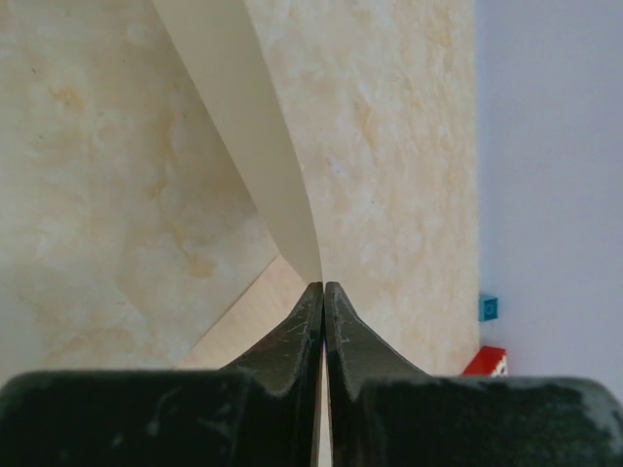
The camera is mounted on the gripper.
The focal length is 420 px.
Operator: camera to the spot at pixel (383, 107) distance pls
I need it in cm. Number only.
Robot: 40.2
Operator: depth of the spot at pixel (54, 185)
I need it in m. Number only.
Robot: 0.206
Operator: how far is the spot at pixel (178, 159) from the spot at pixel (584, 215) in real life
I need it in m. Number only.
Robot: 0.489
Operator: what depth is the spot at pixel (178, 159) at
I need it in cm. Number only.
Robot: 25.2
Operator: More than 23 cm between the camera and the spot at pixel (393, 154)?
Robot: Yep.
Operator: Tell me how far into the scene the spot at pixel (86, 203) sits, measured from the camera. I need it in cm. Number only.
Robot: 21.6
